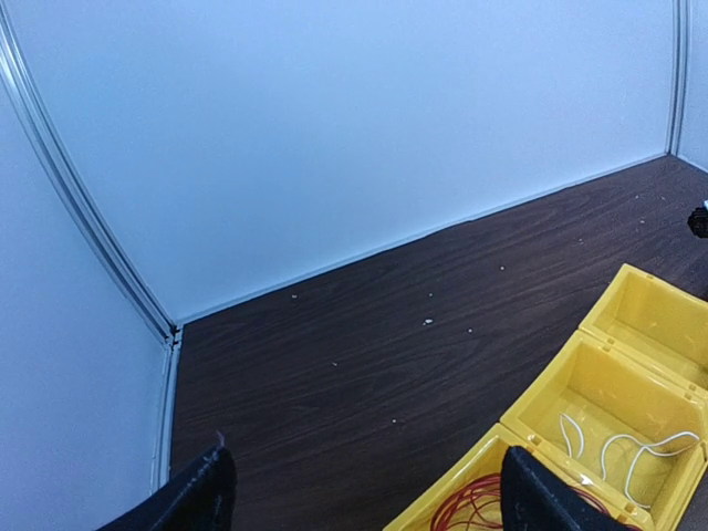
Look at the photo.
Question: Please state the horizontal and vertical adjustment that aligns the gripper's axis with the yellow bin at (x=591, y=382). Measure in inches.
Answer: right by 8.4 in / down by 5.1 in

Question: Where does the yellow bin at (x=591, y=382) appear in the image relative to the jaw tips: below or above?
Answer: above

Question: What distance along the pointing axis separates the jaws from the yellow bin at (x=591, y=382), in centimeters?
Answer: approx. 17.2 cm

